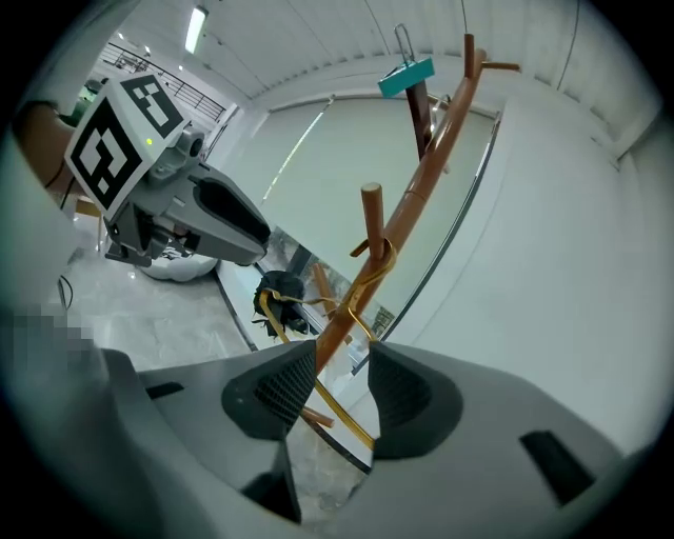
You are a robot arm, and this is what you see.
<question>Can you tell if the surface at (x=276, y=171) is closer to the camera than the surface at (x=395, y=190)? (yes/no)</question>
<answer>No</answer>
<question>Is the surface at (x=429, y=148) at less than 10 cm from the camera? (yes/no)</question>
<answer>No</answer>
<question>Report the depth value at the surface at (x=271, y=332). Answer in cm.</question>
<answer>92.8</answer>
<question>What's the distance to the surface at (x=228, y=167) from the camera position? Answer in cm.</question>
<answer>230.1</answer>
